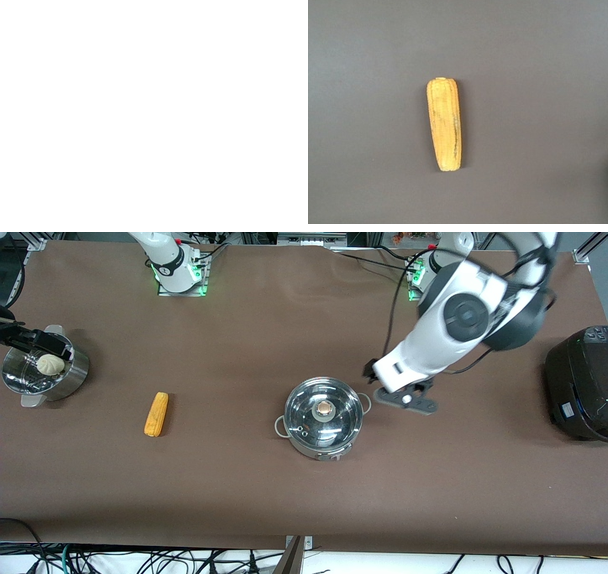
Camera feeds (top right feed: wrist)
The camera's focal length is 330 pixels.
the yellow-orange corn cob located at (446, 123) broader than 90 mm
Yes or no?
no
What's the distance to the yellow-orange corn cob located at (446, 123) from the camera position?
20.7 in
